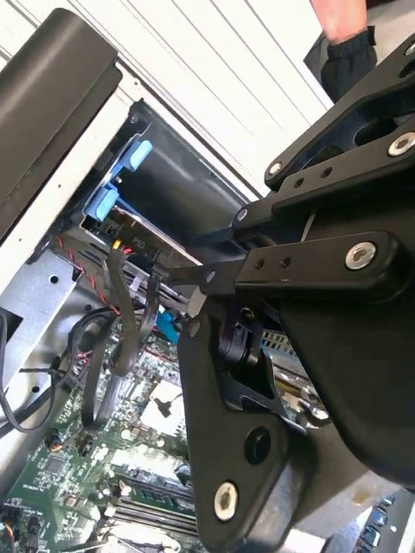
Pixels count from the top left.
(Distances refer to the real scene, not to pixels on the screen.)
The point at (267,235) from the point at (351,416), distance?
Roughly 69 millimetres.

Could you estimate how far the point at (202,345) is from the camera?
Roughly 103 millimetres.

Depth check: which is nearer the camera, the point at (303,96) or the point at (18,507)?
The point at (18,507).

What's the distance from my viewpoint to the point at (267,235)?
Roughly 117 millimetres.

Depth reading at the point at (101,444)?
Roughly 317 millimetres.

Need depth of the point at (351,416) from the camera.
Roughly 60 millimetres.

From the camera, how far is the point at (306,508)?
Roughly 64 millimetres.

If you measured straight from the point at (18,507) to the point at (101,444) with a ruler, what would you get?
Roughly 79 millimetres.

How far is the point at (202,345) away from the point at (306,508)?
Roughly 50 millimetres.

